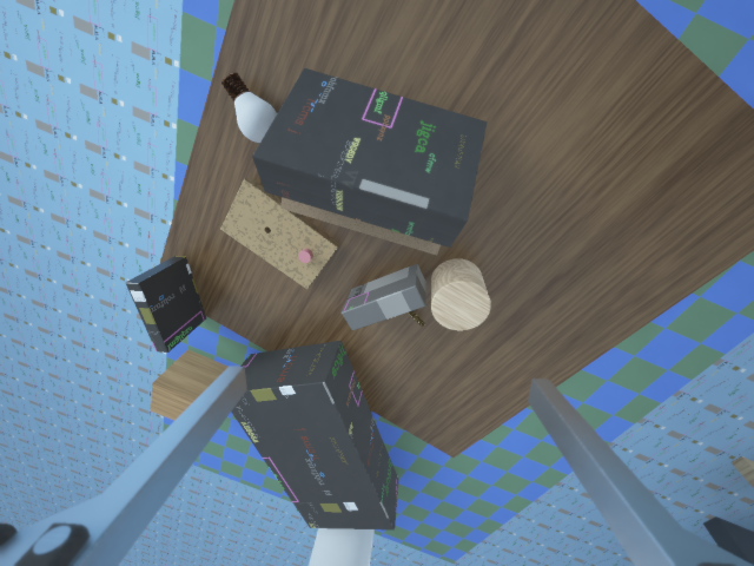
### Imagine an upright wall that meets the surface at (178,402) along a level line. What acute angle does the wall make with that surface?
90 degrees

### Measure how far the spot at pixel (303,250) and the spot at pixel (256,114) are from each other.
10.5 cm

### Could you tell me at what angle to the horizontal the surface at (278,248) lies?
0 degrees

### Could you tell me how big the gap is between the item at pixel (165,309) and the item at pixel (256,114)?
14.4 cm

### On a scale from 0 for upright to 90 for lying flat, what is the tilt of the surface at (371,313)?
90 degrees

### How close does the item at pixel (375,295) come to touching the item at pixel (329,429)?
5.0 cm

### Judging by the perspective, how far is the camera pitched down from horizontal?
61 degrees

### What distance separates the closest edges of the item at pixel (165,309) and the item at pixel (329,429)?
6.1 cm

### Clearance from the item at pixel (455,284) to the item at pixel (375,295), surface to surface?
0.4 cm

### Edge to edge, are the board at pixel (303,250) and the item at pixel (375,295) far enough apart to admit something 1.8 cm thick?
yes

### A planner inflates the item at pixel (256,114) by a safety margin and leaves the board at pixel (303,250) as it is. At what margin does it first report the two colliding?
3.3 cm

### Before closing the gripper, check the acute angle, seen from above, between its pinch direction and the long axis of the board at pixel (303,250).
36 degrees

